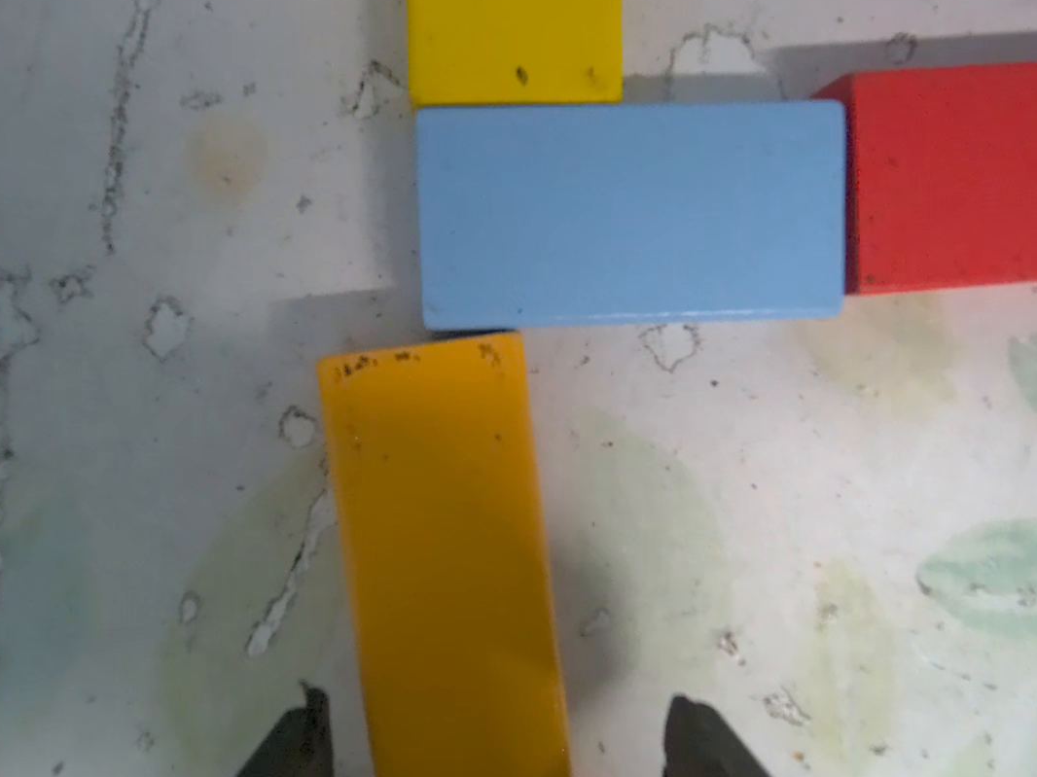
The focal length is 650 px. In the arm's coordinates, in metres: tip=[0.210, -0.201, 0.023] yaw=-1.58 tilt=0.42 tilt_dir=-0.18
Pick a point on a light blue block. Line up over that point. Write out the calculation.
Light blue block: at (591, 213)
Where the gripper would land: (502, 701)
Error right in the image: about 0.012 m
Error up in the image: about 0.065 m
Image right, in the arm's axes = (cos(yaw), sin(yaw)) = (cos(-1.58), sin(-1.58)) = (-0.009, -1.000)
Image up, in the arm's axes = (-sin(yaw), cos(yaw)) = (1.000, -0.009)
Move = error right * image right + error up * image up = 0.012 * (-0.009, -1.000) + 0.065 * (1.000, -0.009) = (0.065, -0.013) m
New position = tip + move = (0.210, -0.201) + (0.065, -0.013) = (0.275, -0.214) m
Distance to move = sqrt(0.065^2 + (-0.013)^2) = 0.066 m
Lined up to begin with (within 0.02 m)? 0.066 >= 0.02, so no
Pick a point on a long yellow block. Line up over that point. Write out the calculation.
Long yellow block: at (423, 407)
Where the gripper would land: (502, 701)
Error right in the image: about -0.010 m
Error up in the image: about 0.041 m
Image right, in the arm's axes = (cos(yaw), sin(yaw)) = (cos(-1.58), sin(-1.58)) = (-0.009, -1.000)
Image up, in the arm's axes = (-sin(yaw), cos(yaw)) = (1.000, -0.009)
Move = error right * image right + error up * image up = -0.010 * (-0.009, -1.000) + 0.041 * (1.000, -0.009) = (0.041, 0.010) m
New position = tip + move = (0.210, -0.201) + (0.041, 0.010) = (0.251, -0.191) m
Distance to move = sqrt(0.041^2 + 0.010^2) = 0.042 m
Lined up to begin with (within 0.02 m)? 0.042 >= 0.02, so no
